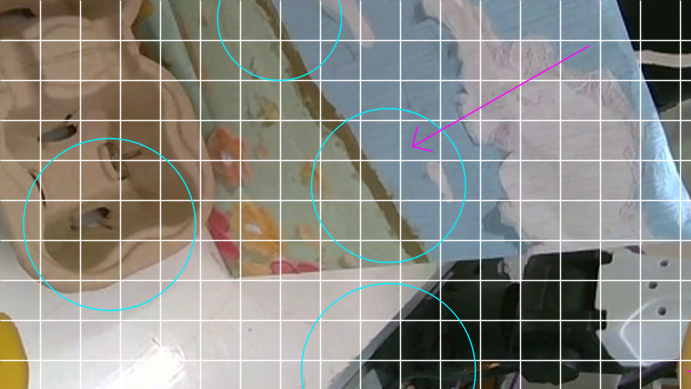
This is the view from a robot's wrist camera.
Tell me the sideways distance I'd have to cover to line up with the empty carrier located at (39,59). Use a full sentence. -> The left/right displacement of the empty carrier located at (39,59) relative to the tool tip is 13.8 cm to the left.
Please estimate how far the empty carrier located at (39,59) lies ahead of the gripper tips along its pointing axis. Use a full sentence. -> Measured along the approach axis, the fingertips are short of the empty carrier located at (39,59) by 20.2 cm.
